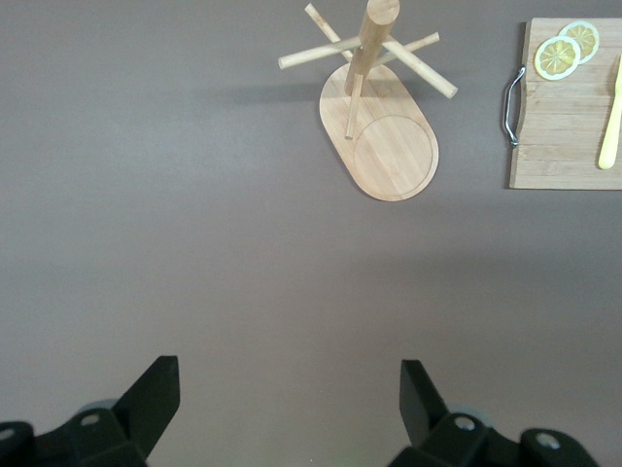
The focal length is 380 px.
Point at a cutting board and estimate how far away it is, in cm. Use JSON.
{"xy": [565, 112], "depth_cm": 54.9}
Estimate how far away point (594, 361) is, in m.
0.64
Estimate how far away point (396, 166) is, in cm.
57.5
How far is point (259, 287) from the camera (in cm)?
62.0
